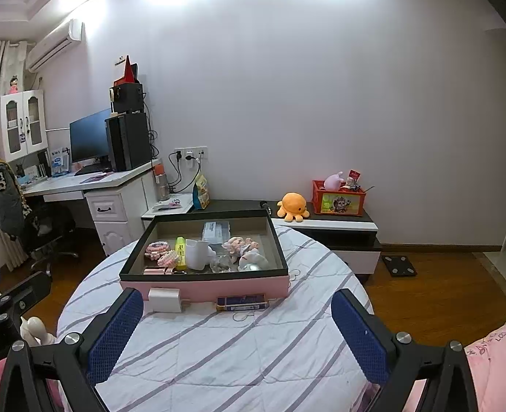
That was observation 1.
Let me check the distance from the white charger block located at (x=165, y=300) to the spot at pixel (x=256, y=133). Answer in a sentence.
A string stretched from the white charger block located at (x=165, y=300) to the spot at pixel (x=256, y=133) would measure 1.312 m.
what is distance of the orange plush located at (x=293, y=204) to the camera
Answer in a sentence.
The distance between the camera and the orange plush located at (x=293, y=204) comes out to 1.287 m.
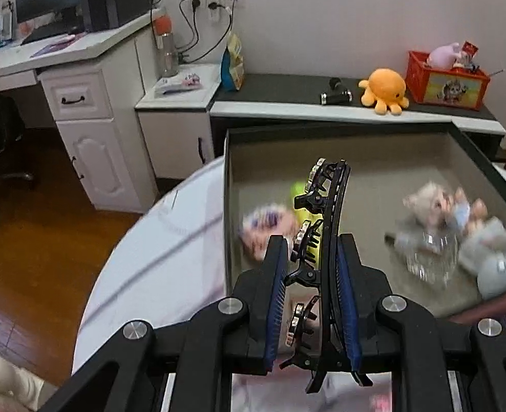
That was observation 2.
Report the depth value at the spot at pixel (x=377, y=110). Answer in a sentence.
The camera sees the spot at pixel (x=377, y=110) at a depth of 1.022 m.
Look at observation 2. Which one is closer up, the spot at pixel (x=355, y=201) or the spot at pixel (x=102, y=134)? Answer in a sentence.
Weighing the spot at pixel (x=355, y=201) against the spot at pixel (x=102, y=134) for camera distance, the nearer is the spot at pixel (x=355, y=201).
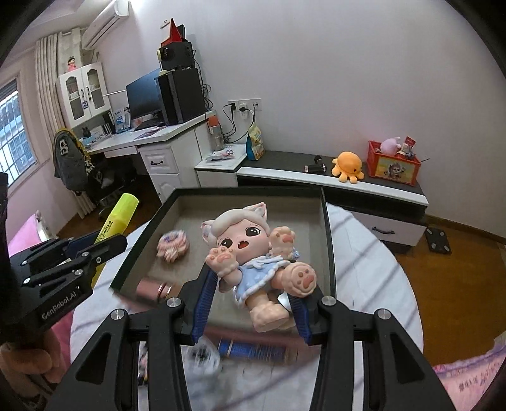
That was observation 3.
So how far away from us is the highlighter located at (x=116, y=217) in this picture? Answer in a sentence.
From the viewpoint of this photo, the highlighter located at (x=116, y=217) is 0.157 m away.
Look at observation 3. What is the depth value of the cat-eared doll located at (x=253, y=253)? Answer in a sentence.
The cat-eared doll located at (x=253, y=253) has a depth from the camera of 0.103 m.
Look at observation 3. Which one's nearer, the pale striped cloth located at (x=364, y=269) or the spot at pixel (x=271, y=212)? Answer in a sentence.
Comparing how far the pale striped cloth located at (x=364, y=269) and the spot at pixel (x=271, y=212) are from the camera, the nearer is the pale striped cloth located at (x=364, y=269).
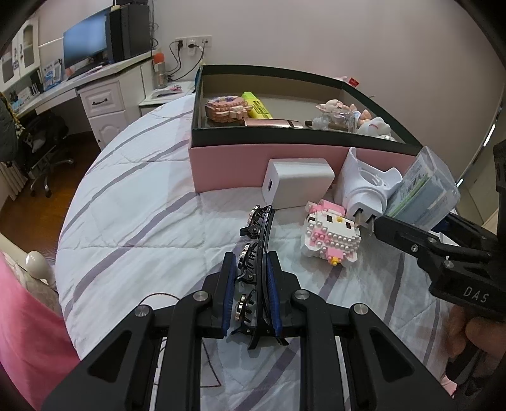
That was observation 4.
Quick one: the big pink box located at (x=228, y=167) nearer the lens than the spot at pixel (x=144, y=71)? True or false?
true
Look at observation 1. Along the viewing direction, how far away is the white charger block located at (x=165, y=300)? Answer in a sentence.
The white charger block located at (x=165, y=300) is at a depth of 0.304 m.
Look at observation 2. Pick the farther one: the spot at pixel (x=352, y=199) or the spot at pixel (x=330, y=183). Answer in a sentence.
Of the spot at pixel (x=352, y=199) and the spot at pixel (x=330, y=183), the one with the larger depth is the spot at pixel (x=352, y=199).
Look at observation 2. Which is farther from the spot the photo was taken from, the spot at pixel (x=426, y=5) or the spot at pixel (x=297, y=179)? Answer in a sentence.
Comparing the spot at pixel (x=297, y=179) and the spot at pixel (x=426, y=5), the more distant object is the spot at pixel (x=426, y=5).
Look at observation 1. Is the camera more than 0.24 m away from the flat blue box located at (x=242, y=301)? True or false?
true
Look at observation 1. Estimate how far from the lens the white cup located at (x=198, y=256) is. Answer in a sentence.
The range from the camera to the white cup located at (x=198, y=256) is 0.391 m.
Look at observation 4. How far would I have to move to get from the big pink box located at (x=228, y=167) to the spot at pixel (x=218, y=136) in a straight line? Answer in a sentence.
The straight-line distance between the big pink box located at (x=228, y=167) and the spot at pixel (x=218, y=136) is 0.028 m.
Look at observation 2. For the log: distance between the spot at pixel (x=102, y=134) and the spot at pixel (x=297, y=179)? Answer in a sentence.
The straight-line distance between the spot at pixel (x=102, y=134) and the spot at pixel (x=297, y=179) is 0.932 m.
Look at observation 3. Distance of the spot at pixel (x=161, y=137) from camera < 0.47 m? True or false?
false
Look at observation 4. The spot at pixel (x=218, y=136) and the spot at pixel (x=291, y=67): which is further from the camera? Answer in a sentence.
For the spot at pixel (x=218, y=136) versus the spot at pixel (x=291, y=67), the deeper object is the spot at pixel (x=291, y=67).
